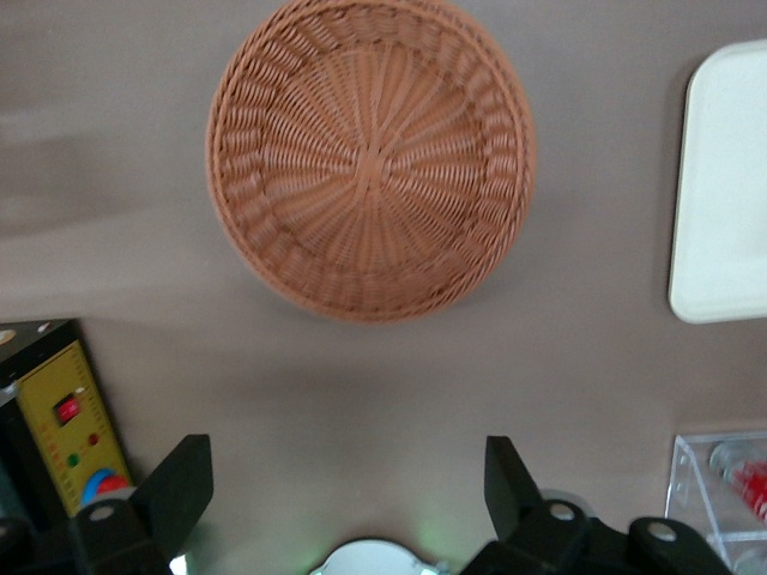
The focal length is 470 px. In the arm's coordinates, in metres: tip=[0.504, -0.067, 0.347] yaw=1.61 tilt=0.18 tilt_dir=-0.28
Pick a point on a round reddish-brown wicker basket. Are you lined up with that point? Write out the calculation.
Round reddish-brown wicker basket: pixel (372, 137)
Where the gripper would land: (391, 235)
Offset right in the picture ≈ -0.018 m
Offset up in the picture ≈ 0.097 m
Picture right, in the arm's axes = (cos(yaw), sin(yaw)) = (cos(1.61), sin(1.61)) = (-0.039, 0.999)
Picture up, in the arm's axes = (-sin(yaw), cos(yaw)) = (-0.999, -0.039)
Move = offset right × picture right + offset up × picture up = -0.018 × (-0.039, 0.999) + 0.097 × (-0.999, -0.039) = (-0.096, -0.022) m
Target = tip + move = (0.504, -0.067) + (-0.096, -0.022) = (0.408, -0.089) m
Distance to move = √((-0.096)² + (-0.022)²) = 0.098 m
Lined up (within 0.02 m)? 0.098 ≥ 0.02, so no
